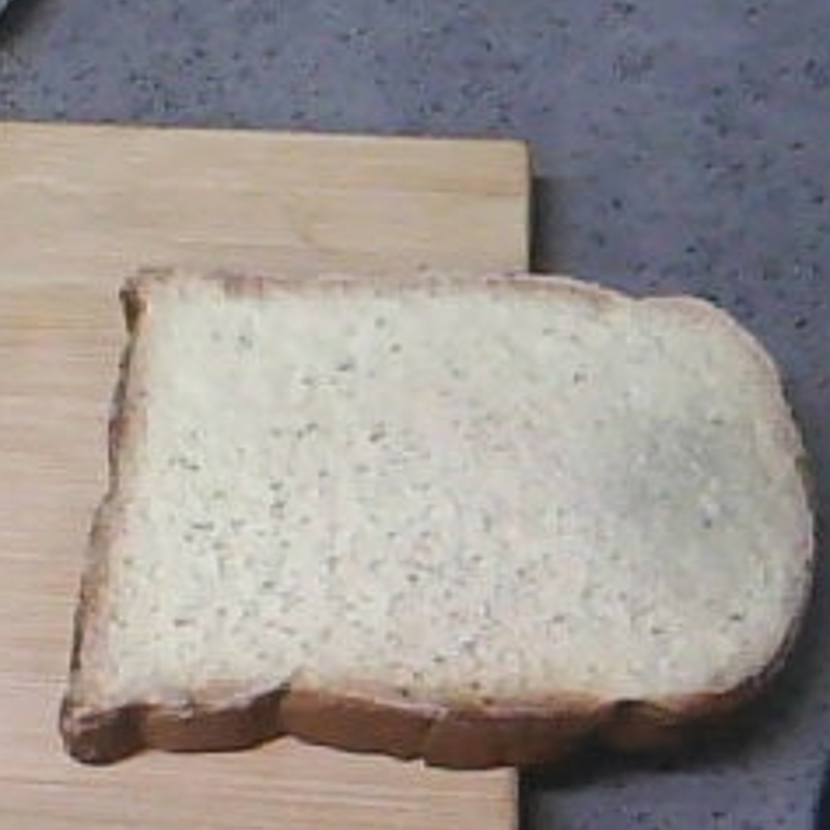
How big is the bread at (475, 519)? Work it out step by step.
Real span ≈ 13.8 cm
Endpoints: (94, 516), (809, 523)
Span in pixels = √((809 − 94)² + (523 − 516)²) = 715 px
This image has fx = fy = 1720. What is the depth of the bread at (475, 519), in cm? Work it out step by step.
Distance = focal length × real span / span in pixels = 1720 × 13.8 / 715 = 33.2 cm
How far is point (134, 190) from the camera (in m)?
0.41
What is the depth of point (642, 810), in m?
0.33
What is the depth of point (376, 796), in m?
0.32
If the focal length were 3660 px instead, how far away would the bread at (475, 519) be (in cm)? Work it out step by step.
Distance = focal length × real span / span in pixels = 3660 × 13.8 / 715 = 70.6 cm
